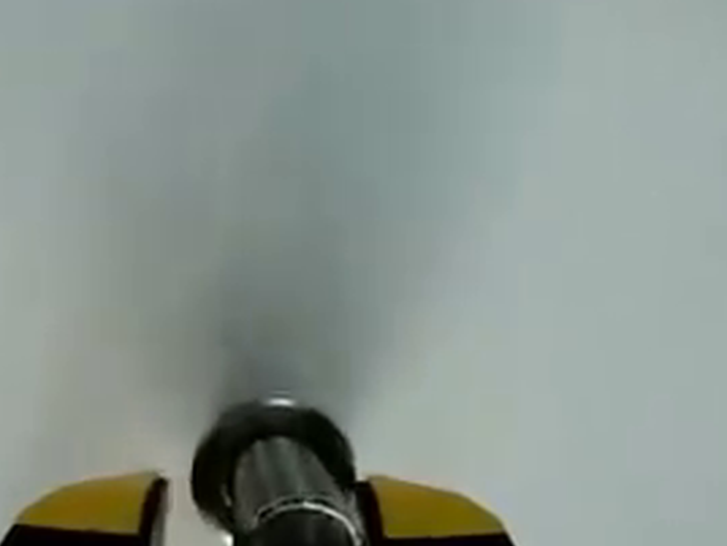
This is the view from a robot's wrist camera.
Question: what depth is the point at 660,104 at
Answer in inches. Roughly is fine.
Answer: 7

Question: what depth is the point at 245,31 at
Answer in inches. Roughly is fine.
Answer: 6

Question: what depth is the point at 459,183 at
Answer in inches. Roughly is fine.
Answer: 6

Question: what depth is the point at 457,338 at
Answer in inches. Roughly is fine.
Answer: 6

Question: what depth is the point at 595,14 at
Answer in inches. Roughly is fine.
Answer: 7

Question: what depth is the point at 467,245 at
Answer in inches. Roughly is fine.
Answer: 6

